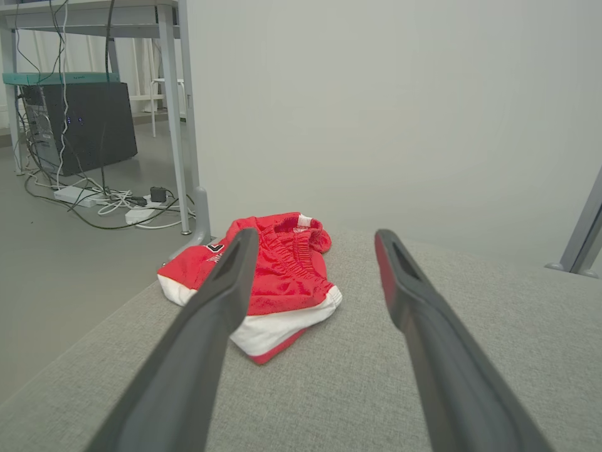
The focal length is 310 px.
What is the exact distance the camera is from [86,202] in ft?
4.638

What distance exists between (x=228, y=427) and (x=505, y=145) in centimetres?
68.0

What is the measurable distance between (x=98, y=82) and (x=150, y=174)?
0.551 meters

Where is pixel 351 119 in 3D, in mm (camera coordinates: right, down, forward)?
(119, -248, 704)

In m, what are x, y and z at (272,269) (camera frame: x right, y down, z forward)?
(-0.027, 0.043, 0.305)

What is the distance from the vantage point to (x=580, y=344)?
259mm

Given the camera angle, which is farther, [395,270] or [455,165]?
[455,165]

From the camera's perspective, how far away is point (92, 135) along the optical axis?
1.740m

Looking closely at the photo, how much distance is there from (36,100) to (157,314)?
1827 millimetres

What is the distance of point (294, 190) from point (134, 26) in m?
0.827

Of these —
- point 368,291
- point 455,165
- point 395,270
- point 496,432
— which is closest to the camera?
point 496,432

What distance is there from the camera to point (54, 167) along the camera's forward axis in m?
1.633

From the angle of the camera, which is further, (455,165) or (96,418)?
(455,165)

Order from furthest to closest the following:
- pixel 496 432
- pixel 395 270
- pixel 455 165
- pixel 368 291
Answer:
pixel 455 165 > pixel 368 291 > pixel 395 270 > pixel 496 432

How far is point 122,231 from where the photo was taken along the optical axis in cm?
124.4

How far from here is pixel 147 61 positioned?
3.152m

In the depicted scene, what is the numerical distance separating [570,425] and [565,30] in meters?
0.638

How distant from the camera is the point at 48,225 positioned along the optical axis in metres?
1.281

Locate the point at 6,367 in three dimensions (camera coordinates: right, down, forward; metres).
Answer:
(-0.654, 0.314, 0.701)

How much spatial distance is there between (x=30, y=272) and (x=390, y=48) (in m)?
1.230

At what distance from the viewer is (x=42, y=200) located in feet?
4.875

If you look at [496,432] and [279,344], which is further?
[279,344]

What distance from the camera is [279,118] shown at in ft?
2.549
